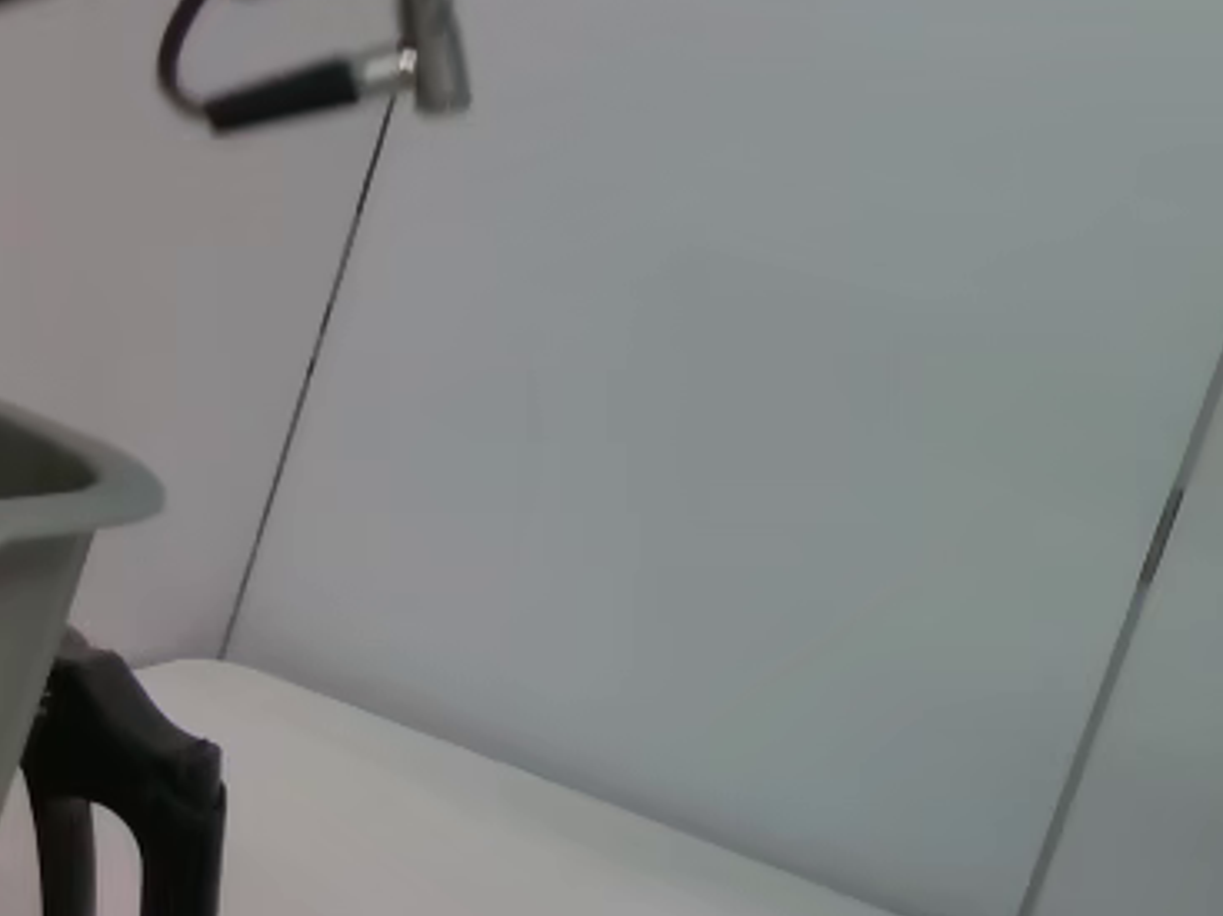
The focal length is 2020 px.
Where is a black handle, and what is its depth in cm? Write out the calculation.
Location: (104, 747)
Edge pixels: (44, 887), (218, 887)
Apparent span = 218 - 44 = 174 px
True span ≈ 3.9 cm
Distance from the camera = focal length · true span / apparent span = 2020 · 3.9 / 174 = 45.3 cm
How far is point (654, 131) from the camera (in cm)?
90.3
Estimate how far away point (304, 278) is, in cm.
90.1
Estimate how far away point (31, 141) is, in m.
0.677
